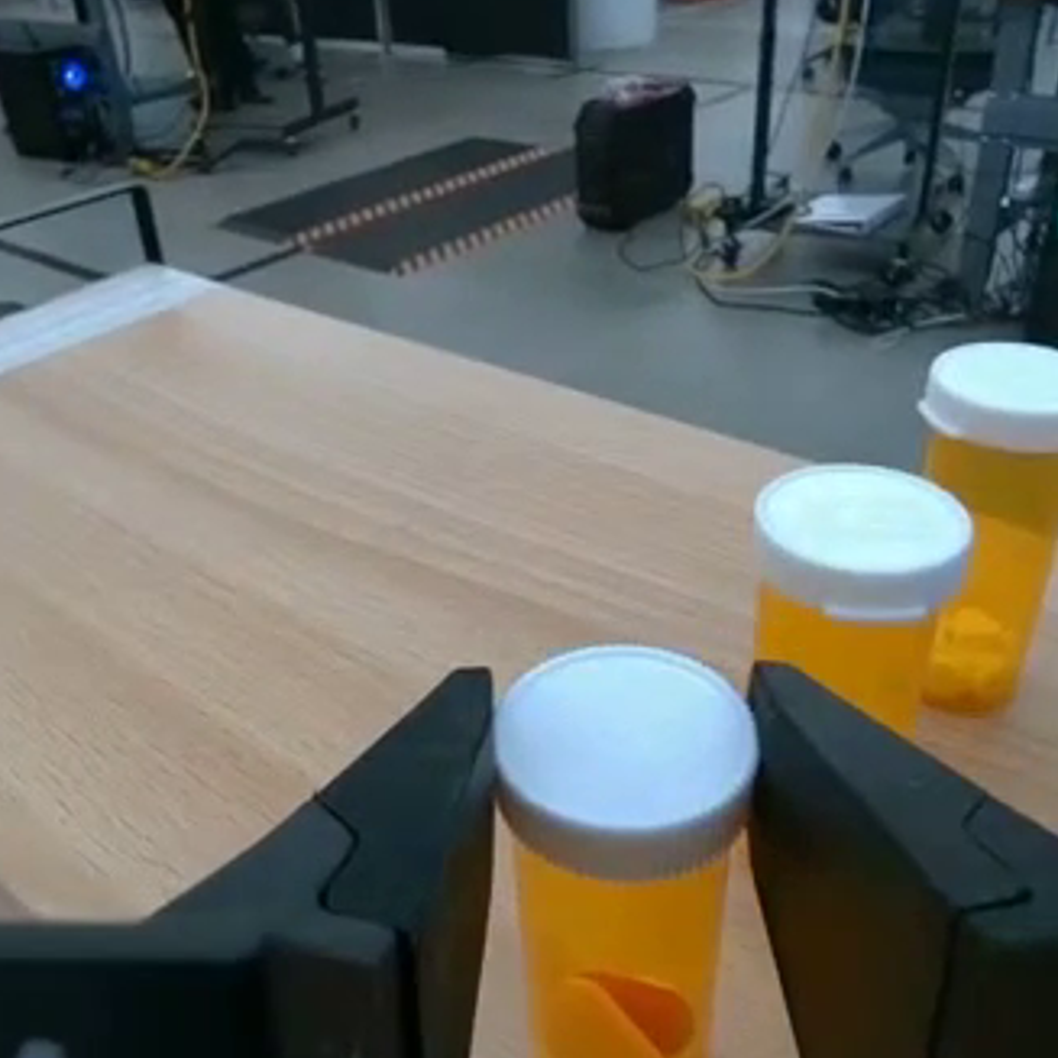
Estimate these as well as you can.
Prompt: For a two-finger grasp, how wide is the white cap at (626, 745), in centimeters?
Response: Roughly 2.3 cm.

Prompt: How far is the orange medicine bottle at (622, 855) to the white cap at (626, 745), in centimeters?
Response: Approximately 1.0 cm.

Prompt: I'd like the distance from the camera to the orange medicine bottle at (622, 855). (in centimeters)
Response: 8.8 cm or so.

